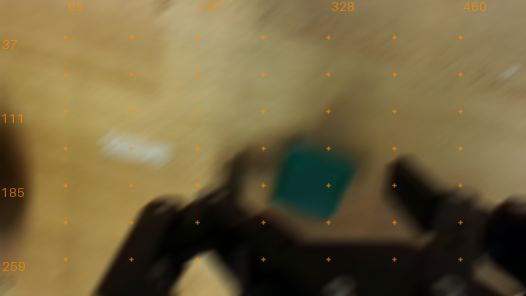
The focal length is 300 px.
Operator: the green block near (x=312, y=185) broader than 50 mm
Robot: No.
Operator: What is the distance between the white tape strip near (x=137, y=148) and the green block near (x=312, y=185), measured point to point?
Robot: 109 mm.
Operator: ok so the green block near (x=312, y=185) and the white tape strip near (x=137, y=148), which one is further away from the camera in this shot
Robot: The white tape strip.
